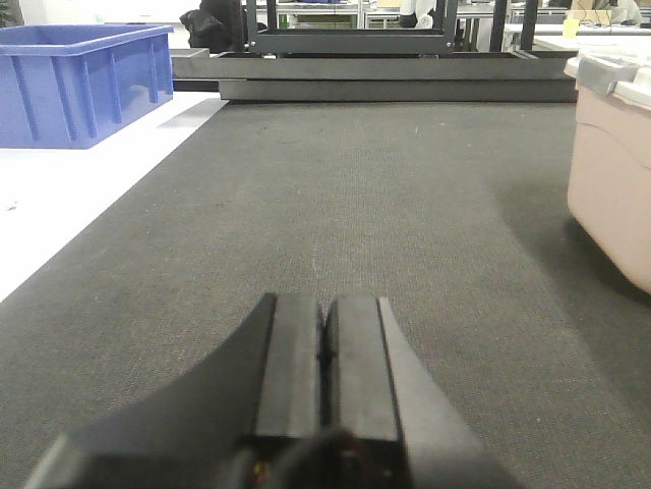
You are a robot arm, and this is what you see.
Depth reading at the surface at 303,345?
1: 8.2 inches
2: 5.4 inches
3: 2.3 inches
4: 3.6 inches
Answer:
4
how far between the surface at 486,367 and the surface at 611,432
1: 2.8 inches
2: 12.3 inches
3: 1.3 inches
4: 5.8 inches
Answer:
1
How far does the surface at 611,432 lie from the point of view of this shot?
1: 10.3 inches
2: 5.5 inches
Answer:
1
Quick one: the surface at 451,99 or the surface at 573,184, which is farther out from the camera?
1: the surface at 573,184
2: the surface at 451,99
Answer:
2
What's the camera depth reading for the surface at 181,154?
1: 17.9 inches
2: 10.6 inches
3: 50.4 inches
4: 30.0 inches
Answer:
4
For the log: distance between the surface at 451,99 and the surface at 181,154?
1: 56.5 inches
2: 90.0 inches
3: 35.5 inches
4: 22.3 inches
Answer:
4
